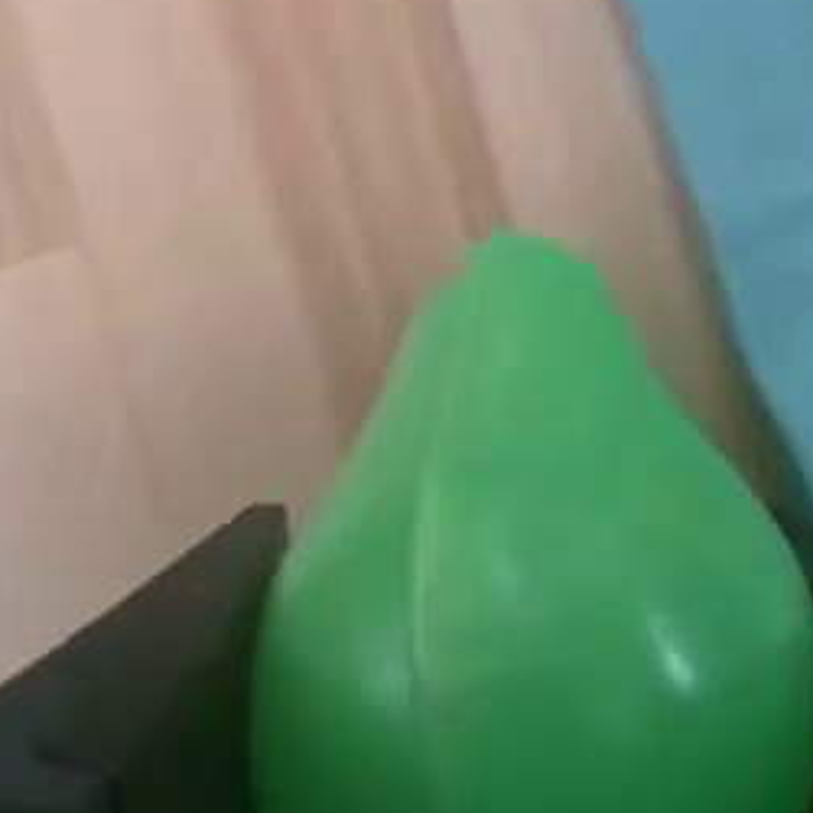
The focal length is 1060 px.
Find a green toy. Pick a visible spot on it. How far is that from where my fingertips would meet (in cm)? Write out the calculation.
Where the fingertips would meet: at (538, 555), depth: about 10.9 cm
Green toy: at (544, 678), depth: about 7.0 cm
Ahead = object depth - fingertip depth = 7.0 - 10.9 = -3.9 cm
Right of the fingertips: about -0.3 cm
Down from the fingertips: about 0.1 cm
Distance = sqrt(ahead^2 + right^2 + down^2) = sqrt((-3.9)^2 + (-0.3)^2 + 0.1^2) = 3.9 cm
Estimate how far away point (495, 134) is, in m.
0.11
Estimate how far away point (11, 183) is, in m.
0.12
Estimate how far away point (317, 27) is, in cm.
11.0
